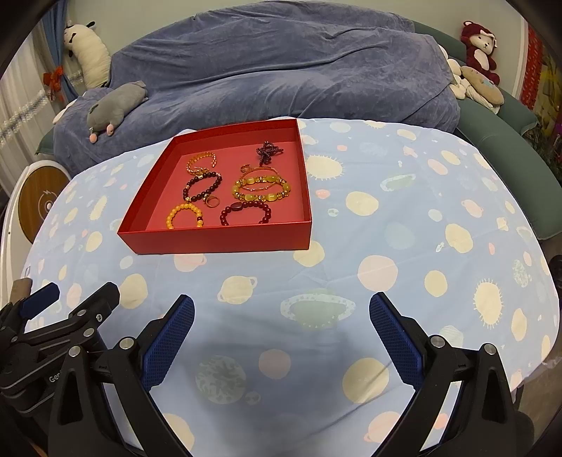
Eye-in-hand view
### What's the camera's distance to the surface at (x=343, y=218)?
Looks like 10.6 in.

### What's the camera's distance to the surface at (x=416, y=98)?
Looks like 28.1 in.

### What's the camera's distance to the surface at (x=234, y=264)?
Looks like 9.5 in.

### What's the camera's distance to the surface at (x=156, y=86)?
Looks like 37.5 in.

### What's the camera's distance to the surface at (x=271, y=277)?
Looks like 9.1 in.

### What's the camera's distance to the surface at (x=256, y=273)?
Looks like 9.2 in.

